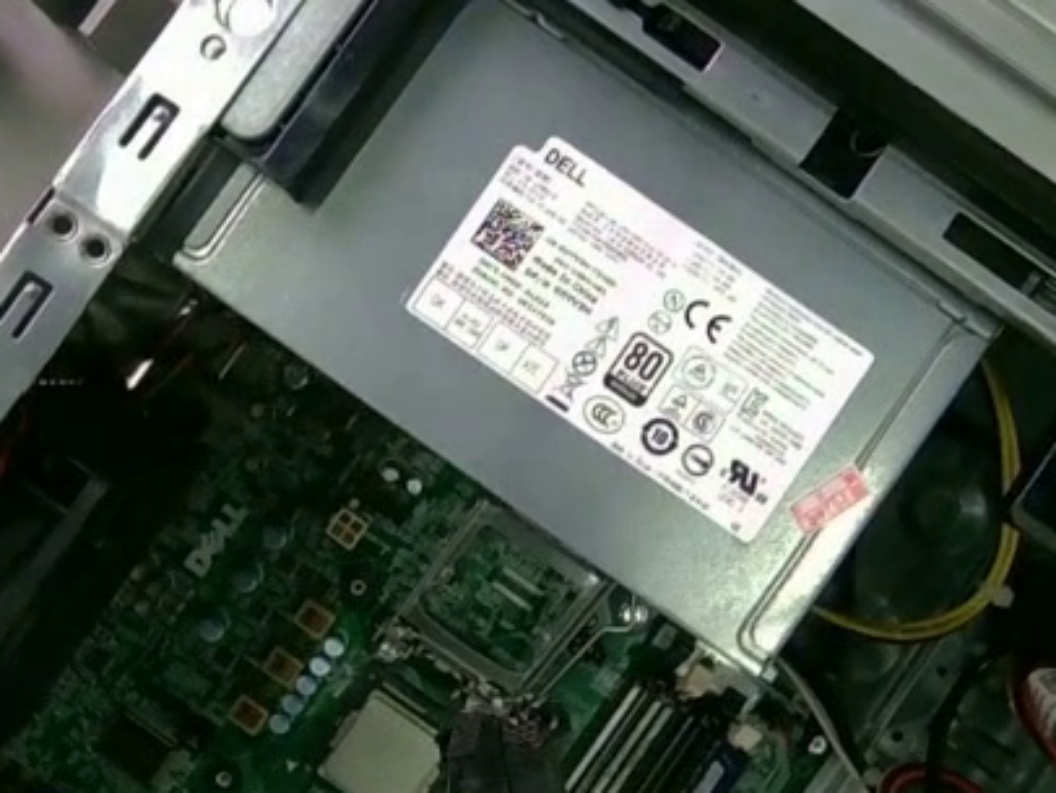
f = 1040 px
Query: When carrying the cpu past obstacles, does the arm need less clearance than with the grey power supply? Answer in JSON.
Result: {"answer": "yes"}
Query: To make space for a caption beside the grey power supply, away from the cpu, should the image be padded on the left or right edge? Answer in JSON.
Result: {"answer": "right"}
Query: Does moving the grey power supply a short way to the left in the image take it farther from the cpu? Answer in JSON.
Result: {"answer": "no"}
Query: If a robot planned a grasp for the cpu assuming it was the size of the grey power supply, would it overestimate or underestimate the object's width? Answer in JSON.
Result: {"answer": "overestimate"}
